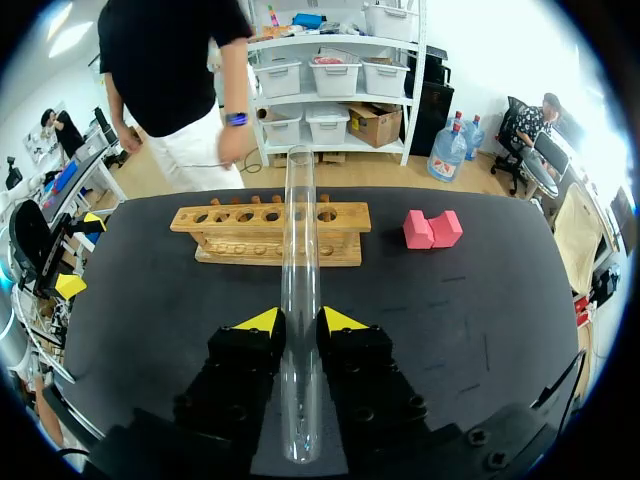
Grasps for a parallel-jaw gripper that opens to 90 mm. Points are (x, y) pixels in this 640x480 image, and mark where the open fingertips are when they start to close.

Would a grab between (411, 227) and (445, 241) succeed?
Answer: No

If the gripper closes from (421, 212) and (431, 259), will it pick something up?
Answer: Yes

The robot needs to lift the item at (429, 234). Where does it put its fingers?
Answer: [[425, 213], [434, 258]]

